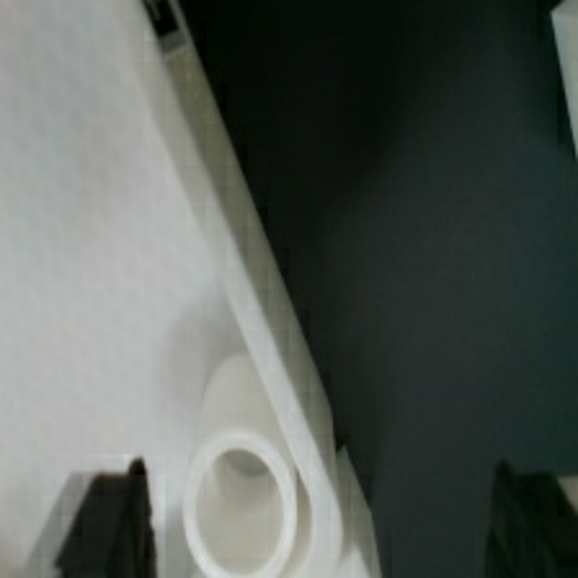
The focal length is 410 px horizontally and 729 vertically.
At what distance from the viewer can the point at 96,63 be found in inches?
4.59

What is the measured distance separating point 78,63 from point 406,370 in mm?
117

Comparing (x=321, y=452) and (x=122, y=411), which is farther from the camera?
(x=122, y=411)

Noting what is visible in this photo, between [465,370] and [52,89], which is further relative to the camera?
[465,370]

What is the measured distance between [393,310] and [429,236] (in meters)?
0.018

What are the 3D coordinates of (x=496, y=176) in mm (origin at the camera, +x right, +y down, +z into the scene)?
(64, -19, 129)

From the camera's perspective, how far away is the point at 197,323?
0.134m

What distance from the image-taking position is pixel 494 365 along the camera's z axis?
144 millimetres

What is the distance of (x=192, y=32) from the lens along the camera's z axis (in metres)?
0.118

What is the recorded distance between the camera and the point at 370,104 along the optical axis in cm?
12.4

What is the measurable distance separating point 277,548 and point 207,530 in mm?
21

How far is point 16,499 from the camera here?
14.8 cm

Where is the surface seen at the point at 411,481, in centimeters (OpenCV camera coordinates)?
(4.4, 4.2, 15.3)

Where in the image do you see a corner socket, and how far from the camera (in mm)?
(246,491), 136 mm

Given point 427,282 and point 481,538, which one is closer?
point 427,282

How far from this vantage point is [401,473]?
0.152 metres

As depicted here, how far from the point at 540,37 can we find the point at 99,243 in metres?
0.138

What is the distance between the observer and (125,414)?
0.461 feet
